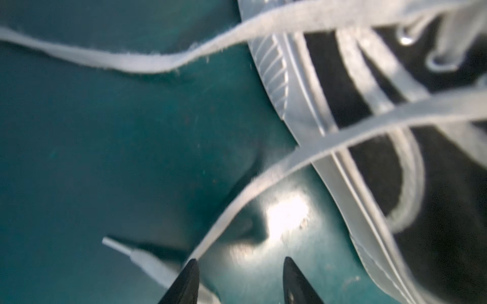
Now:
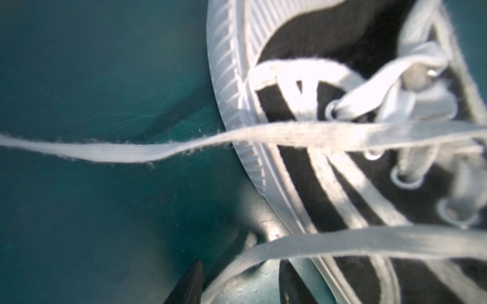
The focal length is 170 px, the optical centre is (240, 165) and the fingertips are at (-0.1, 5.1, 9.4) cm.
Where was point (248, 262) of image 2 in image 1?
[265, 184]
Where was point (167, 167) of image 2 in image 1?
[189, 88]
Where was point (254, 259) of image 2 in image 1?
[271, 180]
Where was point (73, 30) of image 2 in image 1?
out of view
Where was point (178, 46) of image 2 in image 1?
out of view
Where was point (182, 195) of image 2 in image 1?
[203, 116]
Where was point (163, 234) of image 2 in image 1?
[186, 153]
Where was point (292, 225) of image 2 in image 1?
[312, 134]
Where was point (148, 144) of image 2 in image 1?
[173, 53]
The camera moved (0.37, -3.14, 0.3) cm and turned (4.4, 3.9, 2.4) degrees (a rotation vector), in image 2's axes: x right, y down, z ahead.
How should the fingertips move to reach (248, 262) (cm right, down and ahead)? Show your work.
Match in image 1: (265, 184)
Lens distortion: small, but non-square pixels can throw off triangulation
Depth by eye ~ 9.1 cm
Right of the camera ~ 0.4 cm
Down from the camera ~ 4.8 cm
Offset = (right, down, depth) - fingertips = (0.4, 4.8, 9.1) - (-0.1, 5.1, 9.4) = (0.5, -0.3, -0.3) cm
If I closed now, would that point be between the fingertips? yes
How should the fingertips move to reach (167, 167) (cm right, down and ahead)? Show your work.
Match in image 1: (189, 88)
Lens distortion: small
With the camera's turn undone = (189, 88) rotated by (-4.4, -3.9, -2.4) degrees = (175, 104)
Shift in y = 104 - 167 = -63 px
Pixels from centre = 104 - 165 = -61 px
Depth = (focal length * move down - pixels from centre * move ahead) / shift = (170 * (-3.14) - (-61) * 0.3) / (-63) = (-533.8 - (-18.3)) / (-63) = -515.5 / (-63) = 8.2 cm
Right of the camera = (x - centre x) * depth / focal length = (167 - 240) * 8.2 / 170 = -3.5 cm
Down from the camera = (y - centre y) * depth / focal length = (167 - 165) * 8.2 / 170 = 0.1 cm
Offset = (right, down, depth) - fingertips = (-3.5, 0.1, 8.2) - (-0.1, 5.1, 9.4) = (-3.4, -5.0, -1.2) cm
If I closed now, would that point be between the fingertips? no
